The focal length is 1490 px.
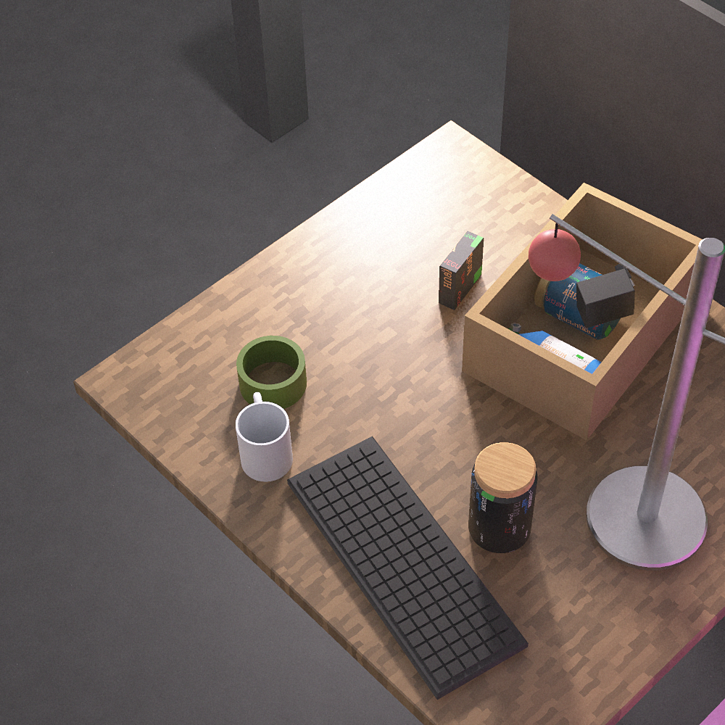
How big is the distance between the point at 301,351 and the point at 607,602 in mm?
527

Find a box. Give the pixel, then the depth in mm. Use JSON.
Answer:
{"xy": [605, 298], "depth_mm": 1947}

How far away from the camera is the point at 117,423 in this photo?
2.01 meters

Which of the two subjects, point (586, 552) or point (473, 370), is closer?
point (586, 552)

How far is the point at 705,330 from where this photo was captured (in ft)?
5.19

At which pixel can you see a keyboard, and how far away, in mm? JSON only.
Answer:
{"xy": [407, 567], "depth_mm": 1843}

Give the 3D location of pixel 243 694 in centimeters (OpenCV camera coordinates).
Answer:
(-21.1, 58.6, 262.4)

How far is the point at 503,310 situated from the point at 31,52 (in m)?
2.07

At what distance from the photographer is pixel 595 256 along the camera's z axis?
217.1 centimetres

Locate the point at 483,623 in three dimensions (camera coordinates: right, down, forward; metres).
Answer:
(0.146, 0.314, 1.793)

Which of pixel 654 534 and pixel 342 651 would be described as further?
pixel 342 651

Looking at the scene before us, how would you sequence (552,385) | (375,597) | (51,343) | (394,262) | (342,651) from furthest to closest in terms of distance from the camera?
(51,343) → (342,651) → (394,262) → (552,385) → (375,597)

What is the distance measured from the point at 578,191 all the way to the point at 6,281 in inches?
61.90

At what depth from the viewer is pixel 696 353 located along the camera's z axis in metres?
1.61

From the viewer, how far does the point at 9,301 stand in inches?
125.94

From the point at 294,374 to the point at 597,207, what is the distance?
49.5 cm

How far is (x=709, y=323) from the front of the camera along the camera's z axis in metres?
2.09

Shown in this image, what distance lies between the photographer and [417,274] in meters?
2.16

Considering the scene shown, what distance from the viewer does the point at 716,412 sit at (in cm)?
199.8
